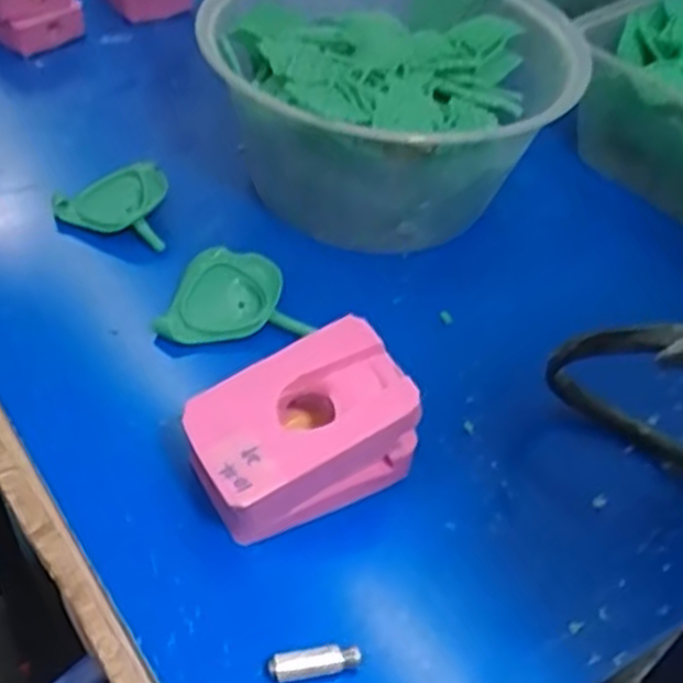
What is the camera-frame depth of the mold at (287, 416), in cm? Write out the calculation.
Opposite edges: (203, 488), (409, 376)
Real span across the line of sight ≈ 7.9 cm
Apparent span = √((409 - 203)² + (488 - 376)²) = 234 px
Focal length ≈ 850 px
Distance = focal length × real span / apparent span = 850 × 7.9 / 234 = 28.7 cm
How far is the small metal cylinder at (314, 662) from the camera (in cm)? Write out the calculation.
Opposite edges: (266, 671), (361, 655)
Real span across the line of sight ≈ 2.9 cm
Apparent span = √((361 - 266)² + (671 - 655)²) = 96 px
Distance = focal length × real span / apparent span = 850 × 2.9 / 96 = 25.7 cm
